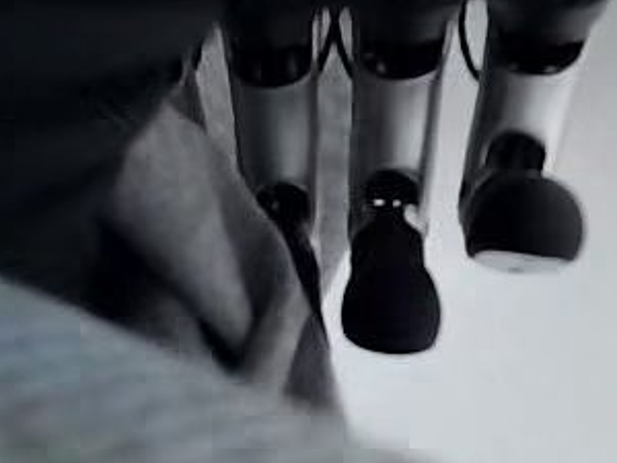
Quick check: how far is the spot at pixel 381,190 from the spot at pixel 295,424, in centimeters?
7.0 centimeters.
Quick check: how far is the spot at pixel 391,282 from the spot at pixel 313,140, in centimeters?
3.9 centimeters.
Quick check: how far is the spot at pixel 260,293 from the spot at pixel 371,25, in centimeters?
5.2 centimeters.
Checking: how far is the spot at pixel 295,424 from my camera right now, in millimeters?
80 millimeters.
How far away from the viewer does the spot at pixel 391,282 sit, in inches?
4.7 inches.
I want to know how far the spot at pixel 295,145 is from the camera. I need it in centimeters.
13.6 centimeters.
